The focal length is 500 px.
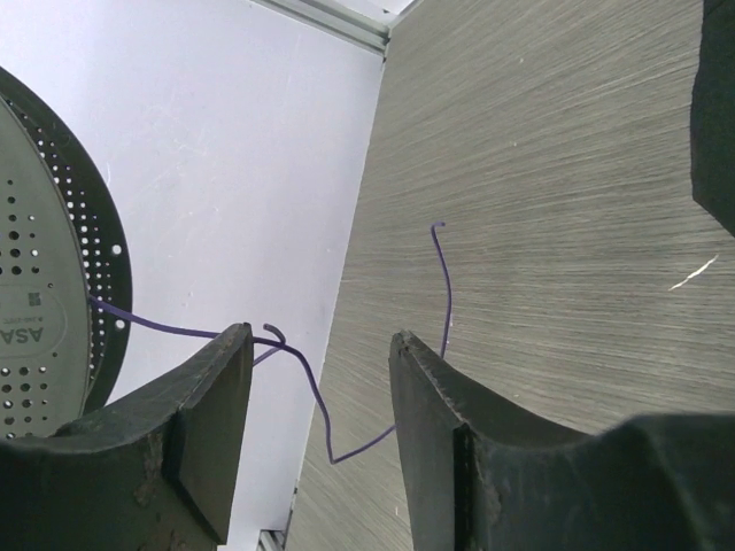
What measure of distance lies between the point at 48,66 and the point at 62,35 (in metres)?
0.041

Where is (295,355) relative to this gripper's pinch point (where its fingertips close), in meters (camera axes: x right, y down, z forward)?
(-0.082, 0.087, 0.512)

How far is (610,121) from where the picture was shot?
1.032 feet

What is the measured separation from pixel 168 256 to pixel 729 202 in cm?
57.0

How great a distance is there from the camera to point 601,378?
28.0 cm

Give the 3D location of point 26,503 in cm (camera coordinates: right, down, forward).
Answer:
(-3.1, 2.0, 4.2)

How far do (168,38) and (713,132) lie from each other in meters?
0.602

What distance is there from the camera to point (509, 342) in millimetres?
348

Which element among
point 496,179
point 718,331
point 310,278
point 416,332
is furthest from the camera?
point 310,278

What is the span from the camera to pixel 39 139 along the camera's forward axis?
17.2 centimetres

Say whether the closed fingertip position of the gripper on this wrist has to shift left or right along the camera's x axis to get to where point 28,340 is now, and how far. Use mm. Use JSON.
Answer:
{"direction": "left", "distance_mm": 77}

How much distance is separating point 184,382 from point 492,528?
0.063m

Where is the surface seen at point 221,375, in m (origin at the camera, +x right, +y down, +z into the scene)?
(-0.032, 0.022, 0.105)

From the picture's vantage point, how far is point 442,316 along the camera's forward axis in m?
0.424

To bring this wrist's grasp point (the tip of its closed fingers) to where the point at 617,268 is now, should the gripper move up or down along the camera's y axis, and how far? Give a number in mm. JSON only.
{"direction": "up", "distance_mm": 24}

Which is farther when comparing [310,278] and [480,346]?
[310,278]

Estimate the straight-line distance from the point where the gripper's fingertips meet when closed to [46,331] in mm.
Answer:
75

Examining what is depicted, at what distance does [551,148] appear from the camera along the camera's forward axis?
35.4 centimetres

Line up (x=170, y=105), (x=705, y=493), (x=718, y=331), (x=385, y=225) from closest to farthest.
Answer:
(x=705, y=493) < (x=718, y=331) < (x=385, y=225) < (x=170, y=105)

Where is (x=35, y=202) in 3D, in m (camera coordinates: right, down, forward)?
(-0.086, -0.019, 0.122)

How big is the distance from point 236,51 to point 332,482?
555mm

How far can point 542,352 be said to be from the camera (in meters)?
0.320

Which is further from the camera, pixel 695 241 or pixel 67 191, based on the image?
pixel 695 241

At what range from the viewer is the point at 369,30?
718mm

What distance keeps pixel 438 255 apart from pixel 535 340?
0.466 ft

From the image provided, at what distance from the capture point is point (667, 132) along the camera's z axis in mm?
279

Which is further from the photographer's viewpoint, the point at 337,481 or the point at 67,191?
the point at 337,481
